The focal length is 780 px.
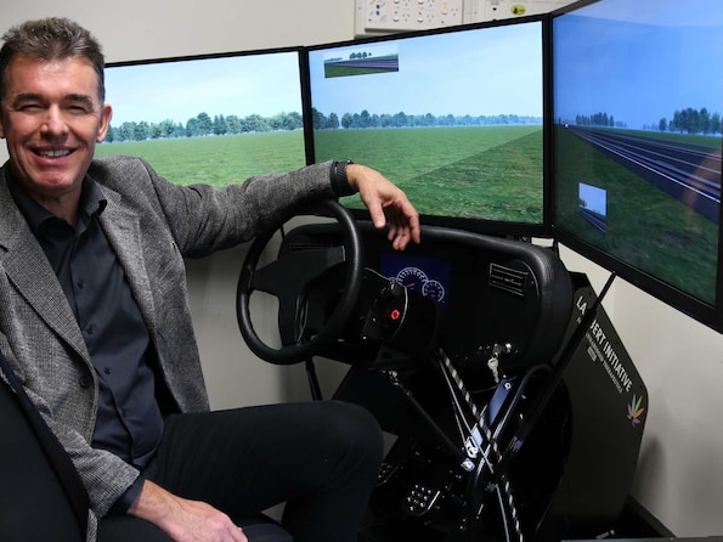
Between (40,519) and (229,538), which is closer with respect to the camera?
(40,519)

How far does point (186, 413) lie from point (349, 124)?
90 centimetres

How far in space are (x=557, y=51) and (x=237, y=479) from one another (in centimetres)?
110

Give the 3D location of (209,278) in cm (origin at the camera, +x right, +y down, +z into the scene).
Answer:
(-45, 2, 231)

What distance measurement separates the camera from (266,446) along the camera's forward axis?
4.91 ft

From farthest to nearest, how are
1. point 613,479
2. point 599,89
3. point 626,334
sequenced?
point 626,334
point 613,479
point 599,89

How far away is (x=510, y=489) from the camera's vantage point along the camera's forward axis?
1.94 metres

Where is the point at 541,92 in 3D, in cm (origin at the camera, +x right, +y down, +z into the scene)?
(39, -39, 176)

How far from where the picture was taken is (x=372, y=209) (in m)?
1.70

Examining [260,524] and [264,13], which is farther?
[264,13]

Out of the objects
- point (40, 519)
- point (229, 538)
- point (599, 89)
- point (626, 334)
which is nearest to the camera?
point (40, 519)

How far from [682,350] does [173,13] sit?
66.6 inches

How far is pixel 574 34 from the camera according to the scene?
63.0 inches

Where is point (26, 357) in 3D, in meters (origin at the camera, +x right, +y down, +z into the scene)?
(-0.55, 0.14, 1.24)

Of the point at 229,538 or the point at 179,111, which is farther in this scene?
the point at 179,111

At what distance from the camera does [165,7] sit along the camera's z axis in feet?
7.32

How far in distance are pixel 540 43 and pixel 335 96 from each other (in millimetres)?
560

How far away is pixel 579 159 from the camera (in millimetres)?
1626

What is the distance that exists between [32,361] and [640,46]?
1.13m

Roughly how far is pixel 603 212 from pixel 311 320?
2.21ft

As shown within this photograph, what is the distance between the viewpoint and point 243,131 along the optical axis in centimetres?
216

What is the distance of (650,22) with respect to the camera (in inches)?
51.1

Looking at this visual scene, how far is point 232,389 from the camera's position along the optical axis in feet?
8.04
